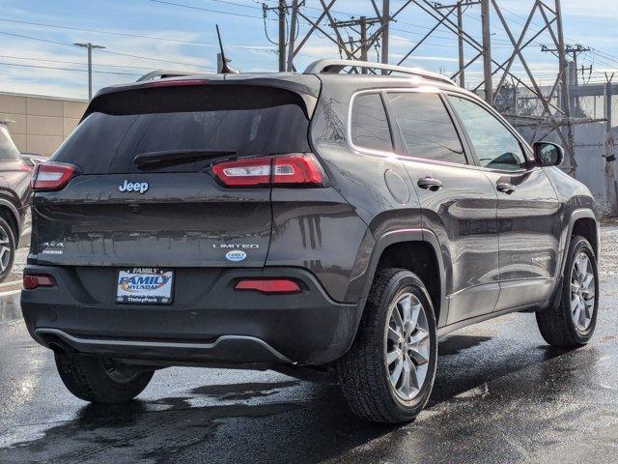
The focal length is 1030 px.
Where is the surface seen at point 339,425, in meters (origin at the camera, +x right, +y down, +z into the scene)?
(0.16, 0.99, 5.23)

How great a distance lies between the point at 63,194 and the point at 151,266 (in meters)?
0.66

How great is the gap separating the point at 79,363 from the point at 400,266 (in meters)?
1.83

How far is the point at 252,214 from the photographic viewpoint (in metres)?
4.66

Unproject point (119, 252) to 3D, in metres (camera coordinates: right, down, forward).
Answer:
(-0.90, 0.10, 4.89)

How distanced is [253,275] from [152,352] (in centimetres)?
66

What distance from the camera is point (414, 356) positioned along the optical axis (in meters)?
5.40

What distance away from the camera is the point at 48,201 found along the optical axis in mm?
5168

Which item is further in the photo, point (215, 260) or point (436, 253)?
point (436, 253)

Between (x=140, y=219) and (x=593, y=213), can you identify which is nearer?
(x=140, y=219)

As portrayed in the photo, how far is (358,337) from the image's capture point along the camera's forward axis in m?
4.97

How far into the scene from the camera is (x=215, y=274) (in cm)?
469

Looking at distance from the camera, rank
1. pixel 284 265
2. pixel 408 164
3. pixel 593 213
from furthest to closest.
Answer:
1. pixel 593 213
2. pixel 408 164
3. pixel 284 265

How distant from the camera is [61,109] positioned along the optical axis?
55.0 m

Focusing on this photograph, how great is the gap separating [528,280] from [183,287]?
2788mm

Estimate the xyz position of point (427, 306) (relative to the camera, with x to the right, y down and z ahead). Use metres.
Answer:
(0.63, 0.40, 5.47)

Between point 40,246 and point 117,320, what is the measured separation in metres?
0.66

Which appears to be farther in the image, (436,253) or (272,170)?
(436,253)

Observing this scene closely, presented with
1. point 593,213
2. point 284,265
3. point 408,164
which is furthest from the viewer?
point 593,213

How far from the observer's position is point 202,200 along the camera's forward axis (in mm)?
4719

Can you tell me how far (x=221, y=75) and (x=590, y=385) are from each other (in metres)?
2.90

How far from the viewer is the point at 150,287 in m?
4.80

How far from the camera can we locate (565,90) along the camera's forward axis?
2797 centimetres
